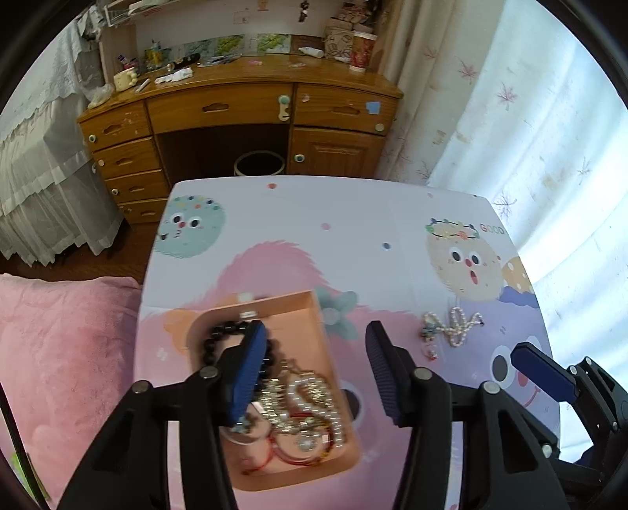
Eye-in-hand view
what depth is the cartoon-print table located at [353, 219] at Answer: 35.5 cm
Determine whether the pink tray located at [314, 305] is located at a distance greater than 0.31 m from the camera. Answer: nope
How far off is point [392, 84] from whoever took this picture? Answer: 64.8 cm
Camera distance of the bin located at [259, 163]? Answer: 108.8 cm
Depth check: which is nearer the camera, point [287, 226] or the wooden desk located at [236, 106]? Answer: point [287, 226]
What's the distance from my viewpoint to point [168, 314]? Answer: 24.8 cm
